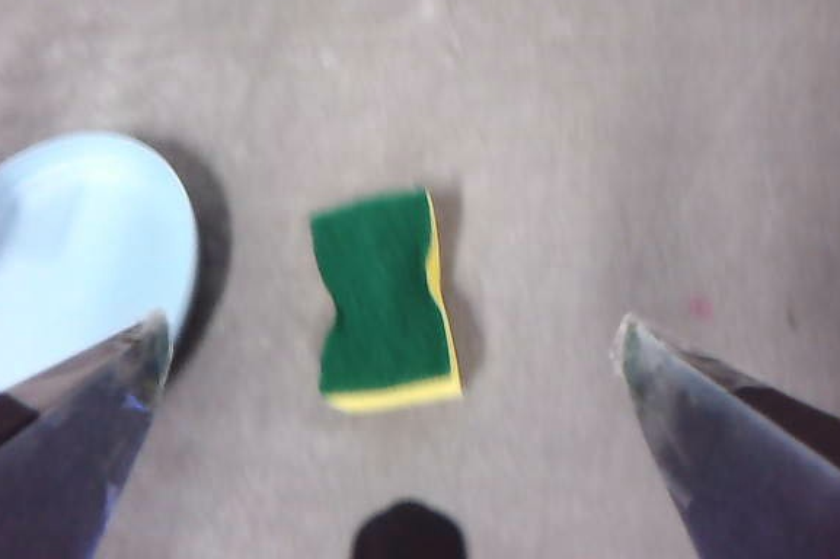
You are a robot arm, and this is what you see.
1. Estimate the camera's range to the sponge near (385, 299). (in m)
That's 0.323 meters.
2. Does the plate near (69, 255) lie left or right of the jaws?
Left.
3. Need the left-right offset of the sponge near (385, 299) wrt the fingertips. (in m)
Just about 0.006 meters left.
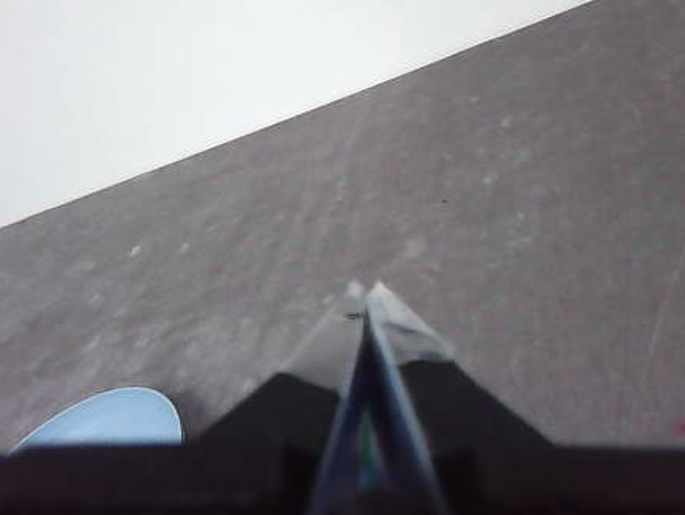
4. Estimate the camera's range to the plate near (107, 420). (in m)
That's 0.507 meters.
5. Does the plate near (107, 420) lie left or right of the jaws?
Left.
